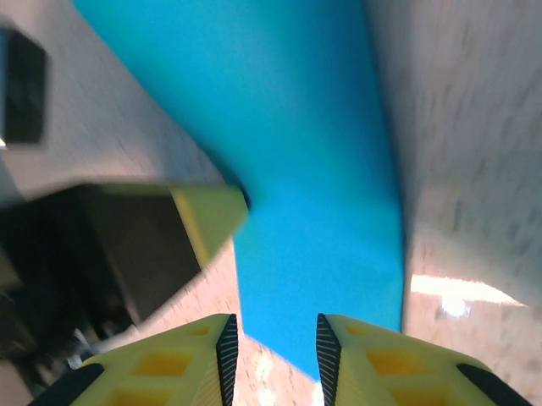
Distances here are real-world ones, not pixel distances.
The distance separating point (x=428, y=35) and point (x=431, y=332) is roughly ten centimetres.
Of point (x=152, y=63) and point (x=352, y=218), the lower depth value goes to point (x=352, y=218).
The depth of point (x=428, y=35) is nine centimetres.
Point (x=100, y=334) lies at roughly thirteen centimetres from the camera.
The nearer to the camera, of point (x=431, y=332) and point (x=44, y=99), is point (x=431, y=332).
Looking through the camera, point (x=379, y=151) is about eleven centimetres away.
